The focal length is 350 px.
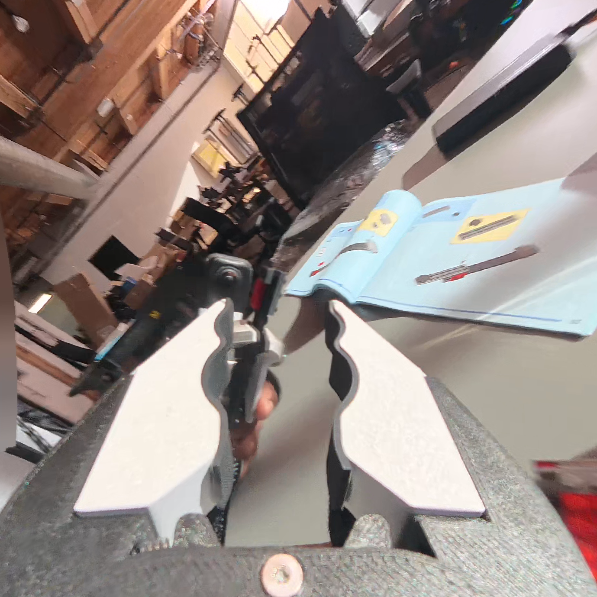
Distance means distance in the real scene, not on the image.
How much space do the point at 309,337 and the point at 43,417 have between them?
0.272m

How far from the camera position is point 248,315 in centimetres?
34.0

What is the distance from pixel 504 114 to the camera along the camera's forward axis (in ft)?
1.304

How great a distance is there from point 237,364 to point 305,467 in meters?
0.101

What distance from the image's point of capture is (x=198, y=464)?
0.066 metres

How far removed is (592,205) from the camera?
23.1 centimetres

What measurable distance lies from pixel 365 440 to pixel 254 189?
4747mm

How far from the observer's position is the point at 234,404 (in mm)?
198

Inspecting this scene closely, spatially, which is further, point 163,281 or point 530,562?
point 163,281

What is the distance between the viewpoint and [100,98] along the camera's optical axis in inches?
187.38

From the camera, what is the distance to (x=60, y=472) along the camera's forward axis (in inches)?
2.45

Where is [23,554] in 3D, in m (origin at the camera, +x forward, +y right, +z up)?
(0.049, -0.044, -0.041)

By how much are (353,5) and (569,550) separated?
1.328 m

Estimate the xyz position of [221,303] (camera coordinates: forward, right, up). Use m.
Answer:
(0.127, -0.029, -0.003)

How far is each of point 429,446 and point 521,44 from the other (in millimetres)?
598

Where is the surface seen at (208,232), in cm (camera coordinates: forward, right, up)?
(441.8, -113.8, 78.7)

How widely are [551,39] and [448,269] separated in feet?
0.911

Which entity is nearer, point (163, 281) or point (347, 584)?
point (347, 584)

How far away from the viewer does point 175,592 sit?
4.3 cm

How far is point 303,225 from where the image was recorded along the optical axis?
106.6 centimetres
